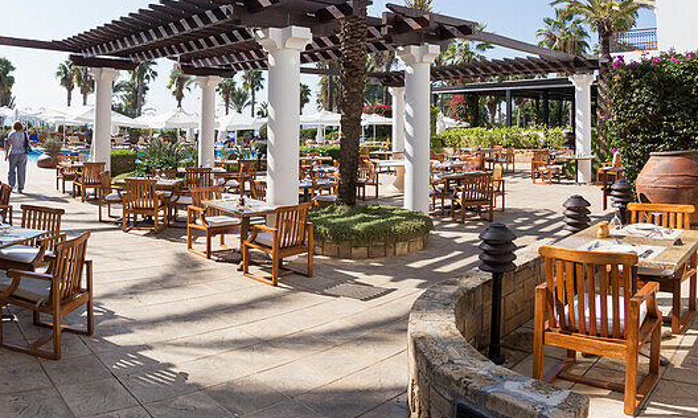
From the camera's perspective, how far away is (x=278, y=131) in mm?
8555

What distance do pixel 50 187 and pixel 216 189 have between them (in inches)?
316

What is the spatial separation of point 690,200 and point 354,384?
5.87m

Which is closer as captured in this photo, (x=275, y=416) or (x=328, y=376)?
(x=275, y=416)

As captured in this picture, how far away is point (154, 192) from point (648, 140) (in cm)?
827

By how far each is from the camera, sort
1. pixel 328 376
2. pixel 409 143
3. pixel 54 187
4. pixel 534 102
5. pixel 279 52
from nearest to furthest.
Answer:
1. pixel 328 376
2. pixel 279 52
3. pixel 409 143
4. pixel 54 187
5. pixel 534 102

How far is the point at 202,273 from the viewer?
7108 millimetres

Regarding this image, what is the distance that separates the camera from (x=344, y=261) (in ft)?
26.9

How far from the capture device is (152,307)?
561 cm

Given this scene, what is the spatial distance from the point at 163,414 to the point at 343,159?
7.01 meters

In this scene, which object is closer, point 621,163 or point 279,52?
point 279,52

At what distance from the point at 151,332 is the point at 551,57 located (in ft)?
44.5

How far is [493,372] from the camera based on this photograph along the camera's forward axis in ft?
9.94

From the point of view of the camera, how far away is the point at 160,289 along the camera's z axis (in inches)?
246

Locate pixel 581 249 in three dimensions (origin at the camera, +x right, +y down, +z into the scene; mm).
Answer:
(1471, 231, 4555)

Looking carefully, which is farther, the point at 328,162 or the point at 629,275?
the point at 328,162

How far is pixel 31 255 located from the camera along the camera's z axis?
477cm

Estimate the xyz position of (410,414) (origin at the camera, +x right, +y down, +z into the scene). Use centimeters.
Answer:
(27, 108, 352)

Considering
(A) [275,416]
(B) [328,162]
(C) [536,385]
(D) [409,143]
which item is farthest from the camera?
(B) [328,162]

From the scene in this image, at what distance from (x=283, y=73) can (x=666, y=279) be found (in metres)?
5.04

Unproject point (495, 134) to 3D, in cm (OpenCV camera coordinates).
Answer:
(657, -374, 3075)

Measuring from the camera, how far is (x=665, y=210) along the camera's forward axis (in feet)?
23.7

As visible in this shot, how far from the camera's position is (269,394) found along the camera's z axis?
13.0ft
